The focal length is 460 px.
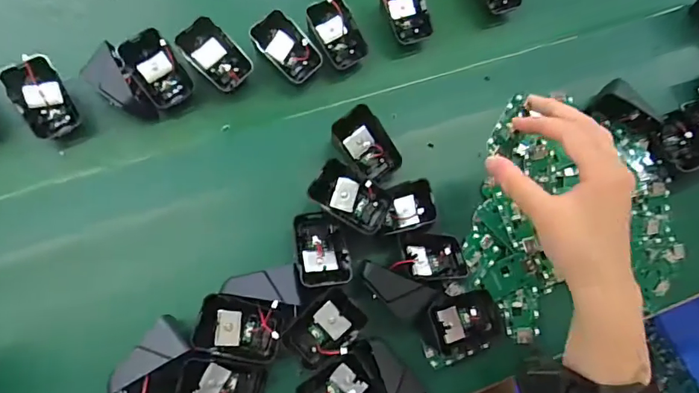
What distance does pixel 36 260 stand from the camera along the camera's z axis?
0.442 metres

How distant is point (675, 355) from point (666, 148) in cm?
52.7

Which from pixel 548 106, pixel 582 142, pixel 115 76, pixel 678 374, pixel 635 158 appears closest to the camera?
pixel 582 142

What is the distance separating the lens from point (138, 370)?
1.116ft

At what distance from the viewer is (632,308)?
1.078 ft

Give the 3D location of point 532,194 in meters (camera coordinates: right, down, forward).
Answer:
(0.132, -0.001, 0.332)

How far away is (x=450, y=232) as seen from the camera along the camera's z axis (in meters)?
0.436

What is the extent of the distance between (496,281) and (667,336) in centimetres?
60.9

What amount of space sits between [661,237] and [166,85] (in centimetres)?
51.2

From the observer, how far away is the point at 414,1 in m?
0.489

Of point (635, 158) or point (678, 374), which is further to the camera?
point (678, 374)

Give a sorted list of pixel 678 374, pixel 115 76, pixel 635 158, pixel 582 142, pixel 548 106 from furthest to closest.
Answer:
pixel 678 374, pixel 635 158, pixel 115 76, pixel 548 106, pixel 582 142

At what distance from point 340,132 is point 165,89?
0.178m

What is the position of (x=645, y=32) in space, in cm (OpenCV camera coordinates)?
(35.0, -19.3, 54.2)

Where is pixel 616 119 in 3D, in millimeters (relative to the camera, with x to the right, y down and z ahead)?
(275, -79, 473)

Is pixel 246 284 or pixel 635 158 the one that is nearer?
pixel 246 284

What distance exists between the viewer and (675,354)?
0.819m

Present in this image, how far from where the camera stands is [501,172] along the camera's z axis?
0.342 metres

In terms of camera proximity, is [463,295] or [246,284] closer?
[246,284]

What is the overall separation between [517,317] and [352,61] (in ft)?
0.990

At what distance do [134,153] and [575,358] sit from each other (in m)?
0.441

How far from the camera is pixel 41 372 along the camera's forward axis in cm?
42.9

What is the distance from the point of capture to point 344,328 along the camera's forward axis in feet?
1.271
